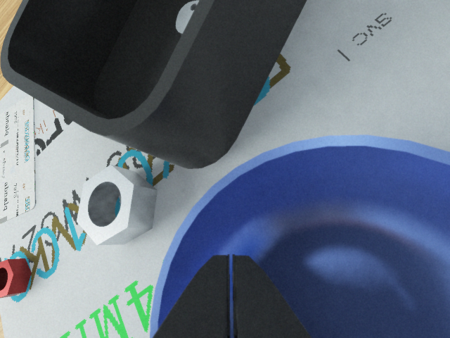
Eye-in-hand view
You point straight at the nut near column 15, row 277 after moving 11.9 cm to the left and 5.8 cm down.
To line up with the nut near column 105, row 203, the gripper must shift left.
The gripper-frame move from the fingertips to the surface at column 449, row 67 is 7.6 cm to the right, 5.3 cm up and 3.7 cm forward.
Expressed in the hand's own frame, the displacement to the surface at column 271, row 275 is 1.5 cm to the right, 1.9 cm down and 1.5 cm forward.
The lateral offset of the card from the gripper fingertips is 14.4 cm to the left.
